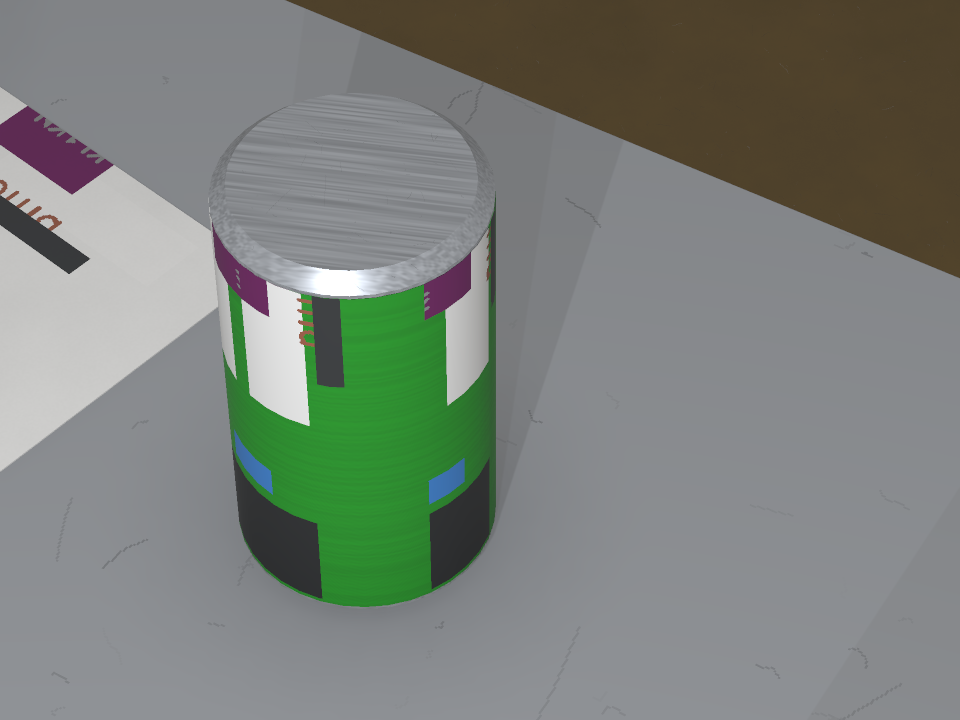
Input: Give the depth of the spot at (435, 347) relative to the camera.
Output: 28.1 in
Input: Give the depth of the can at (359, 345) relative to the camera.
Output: 27.7 in
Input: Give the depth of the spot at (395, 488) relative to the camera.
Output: 29.3 in
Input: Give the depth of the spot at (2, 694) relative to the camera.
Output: 30.1 in
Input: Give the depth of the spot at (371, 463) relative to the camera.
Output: 28.9 in
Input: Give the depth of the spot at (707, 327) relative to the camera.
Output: 33.3 in
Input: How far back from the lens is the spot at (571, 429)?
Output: 32.3 in
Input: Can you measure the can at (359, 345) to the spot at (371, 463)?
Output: 1.6 in
